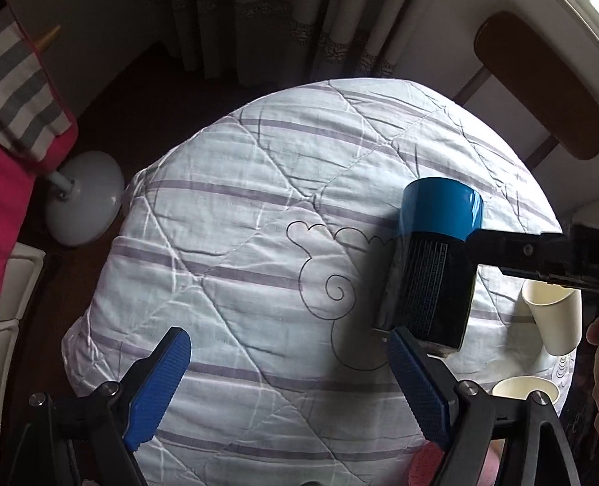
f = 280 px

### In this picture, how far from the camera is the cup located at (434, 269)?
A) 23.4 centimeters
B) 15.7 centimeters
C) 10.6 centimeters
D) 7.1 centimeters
B) 15.7 centimeters

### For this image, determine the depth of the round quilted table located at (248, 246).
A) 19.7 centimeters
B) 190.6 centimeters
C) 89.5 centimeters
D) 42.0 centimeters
A) 19.7 centimeters

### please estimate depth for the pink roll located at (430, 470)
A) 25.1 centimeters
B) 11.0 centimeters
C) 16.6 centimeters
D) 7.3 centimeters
C) 16.6 centimeters

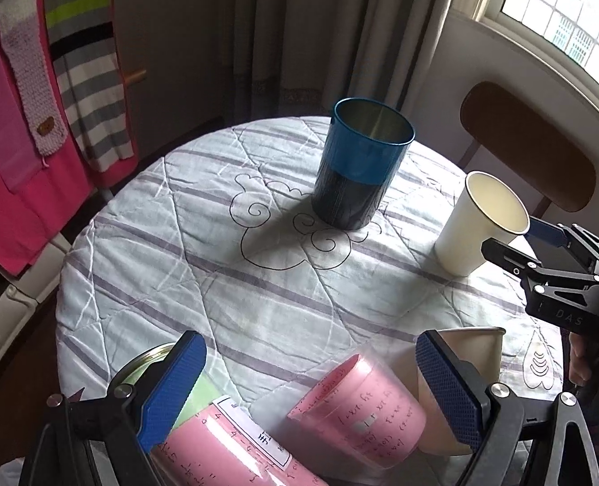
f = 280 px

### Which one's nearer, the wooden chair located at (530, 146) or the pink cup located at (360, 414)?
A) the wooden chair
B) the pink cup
B) the pink cup

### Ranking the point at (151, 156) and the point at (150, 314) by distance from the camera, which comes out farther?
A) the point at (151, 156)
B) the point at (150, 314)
A) the point at (151, 156)

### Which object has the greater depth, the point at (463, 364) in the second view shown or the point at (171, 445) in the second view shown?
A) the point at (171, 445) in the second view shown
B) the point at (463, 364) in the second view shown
A) the point at (171, 445) in the second view shown

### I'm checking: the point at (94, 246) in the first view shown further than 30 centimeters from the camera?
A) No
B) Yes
B) Yes

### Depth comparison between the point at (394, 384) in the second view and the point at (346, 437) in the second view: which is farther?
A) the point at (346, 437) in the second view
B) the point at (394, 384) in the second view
B) the point at (394, 384) in the second view

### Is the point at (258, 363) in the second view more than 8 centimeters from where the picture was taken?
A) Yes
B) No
A) Yes

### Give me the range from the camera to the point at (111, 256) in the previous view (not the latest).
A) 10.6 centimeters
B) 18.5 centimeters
B) 18.5 centimeters

